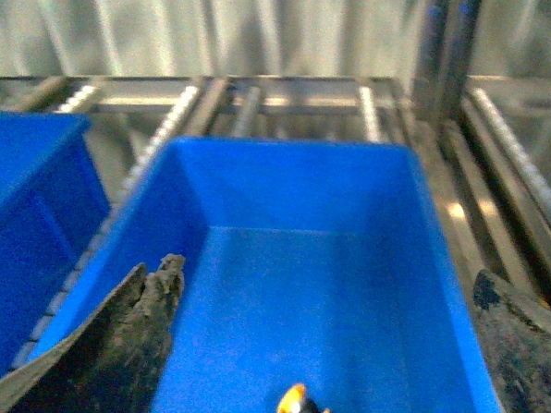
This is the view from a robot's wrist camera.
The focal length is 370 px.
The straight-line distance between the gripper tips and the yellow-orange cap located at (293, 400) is 34 centimetres.
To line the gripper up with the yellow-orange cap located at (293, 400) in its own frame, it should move 1 centimetre to the left and 31 centimetres down.
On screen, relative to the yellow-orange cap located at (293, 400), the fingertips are higher.
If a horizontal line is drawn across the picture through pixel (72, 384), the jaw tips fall above it.
